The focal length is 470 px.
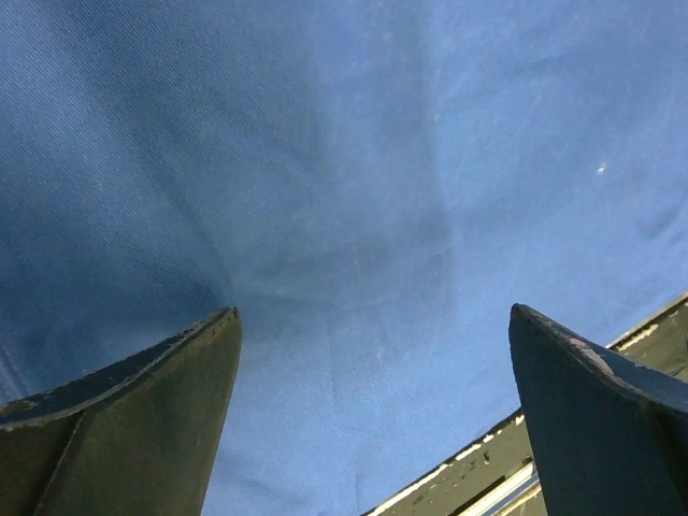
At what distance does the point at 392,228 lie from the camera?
0.175 meters

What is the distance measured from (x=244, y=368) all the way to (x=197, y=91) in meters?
0.090

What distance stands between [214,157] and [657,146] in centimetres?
23.6

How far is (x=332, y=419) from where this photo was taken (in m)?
0.188

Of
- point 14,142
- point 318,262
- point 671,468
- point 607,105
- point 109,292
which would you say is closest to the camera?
point 671,468

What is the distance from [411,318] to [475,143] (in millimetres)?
76

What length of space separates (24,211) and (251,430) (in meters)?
0.101

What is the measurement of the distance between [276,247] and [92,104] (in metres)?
0.064

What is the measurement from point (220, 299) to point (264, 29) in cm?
8.2

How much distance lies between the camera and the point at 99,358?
0.140 metres

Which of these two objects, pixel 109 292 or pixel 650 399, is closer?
pixel 650 399

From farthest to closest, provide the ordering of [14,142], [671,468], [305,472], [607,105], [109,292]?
[607,105], [305,472], [109,292], [14,142], [671,468]

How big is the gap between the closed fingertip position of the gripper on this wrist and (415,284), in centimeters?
4.5

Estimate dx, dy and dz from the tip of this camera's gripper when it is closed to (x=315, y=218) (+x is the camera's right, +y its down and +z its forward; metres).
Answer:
(-0.019, -0.032, 0.010)

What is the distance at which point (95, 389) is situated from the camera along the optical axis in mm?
86

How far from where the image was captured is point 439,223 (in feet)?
0.605

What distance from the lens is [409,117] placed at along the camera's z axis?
0.538ft

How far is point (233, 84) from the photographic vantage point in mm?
134

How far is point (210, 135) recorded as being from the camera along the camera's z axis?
0.445 ft

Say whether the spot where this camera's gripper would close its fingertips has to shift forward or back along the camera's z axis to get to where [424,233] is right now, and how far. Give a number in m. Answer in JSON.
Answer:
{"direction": "forward", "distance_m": 0.034}

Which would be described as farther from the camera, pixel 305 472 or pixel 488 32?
pixel 305 472

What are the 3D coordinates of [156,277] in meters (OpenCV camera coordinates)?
(-0.055, 0.006, 0.141)

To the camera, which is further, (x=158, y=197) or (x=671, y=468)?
(x=158, y=197)

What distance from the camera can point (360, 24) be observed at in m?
0.146

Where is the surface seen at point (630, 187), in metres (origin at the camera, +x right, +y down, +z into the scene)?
(0.156, -0.038, 0.241)

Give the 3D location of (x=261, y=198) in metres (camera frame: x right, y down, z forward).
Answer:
(-0.025, -0.019, 0.148)

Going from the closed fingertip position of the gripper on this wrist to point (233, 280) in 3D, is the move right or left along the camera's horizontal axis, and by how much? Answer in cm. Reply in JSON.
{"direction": "left", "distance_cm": 4.5}
